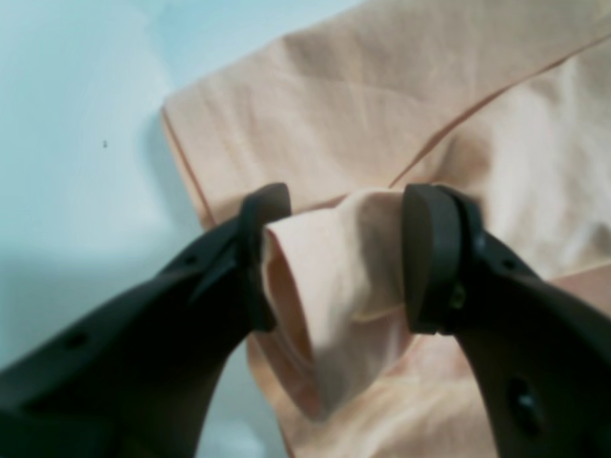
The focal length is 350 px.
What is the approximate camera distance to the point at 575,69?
0.107 metres

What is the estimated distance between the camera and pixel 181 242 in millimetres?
171

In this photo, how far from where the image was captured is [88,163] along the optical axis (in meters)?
0.178

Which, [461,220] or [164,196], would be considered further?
[164,196]

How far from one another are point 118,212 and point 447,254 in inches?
6.26

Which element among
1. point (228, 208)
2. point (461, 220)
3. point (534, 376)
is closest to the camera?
point (534, 376)

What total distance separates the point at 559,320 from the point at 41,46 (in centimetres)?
22.5

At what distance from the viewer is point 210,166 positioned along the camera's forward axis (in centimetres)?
15.5

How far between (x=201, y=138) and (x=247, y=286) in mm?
86

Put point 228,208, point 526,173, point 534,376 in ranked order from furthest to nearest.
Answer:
point 228,208 > point 526,173 > point 534,376

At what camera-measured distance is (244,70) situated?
14.2 cm

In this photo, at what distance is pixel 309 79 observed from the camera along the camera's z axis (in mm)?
137

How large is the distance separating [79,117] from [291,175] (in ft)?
0.350

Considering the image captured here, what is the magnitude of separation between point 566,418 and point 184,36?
0.174m

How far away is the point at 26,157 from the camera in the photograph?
0.625 feet

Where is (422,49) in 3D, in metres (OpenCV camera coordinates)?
(0.043, -0.066, 0.122)

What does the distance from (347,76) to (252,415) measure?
0.549 ft

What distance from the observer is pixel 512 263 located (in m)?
0.077

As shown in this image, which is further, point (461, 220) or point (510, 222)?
point (510, 222)

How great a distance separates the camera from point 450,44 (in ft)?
0.393

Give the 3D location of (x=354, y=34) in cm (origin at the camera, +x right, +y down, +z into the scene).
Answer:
(1.8, -7.2, 12.6)

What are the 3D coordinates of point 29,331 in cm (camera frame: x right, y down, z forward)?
(-15.3, 5.8, 21.4)

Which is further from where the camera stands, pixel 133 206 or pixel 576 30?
pixel 133 206
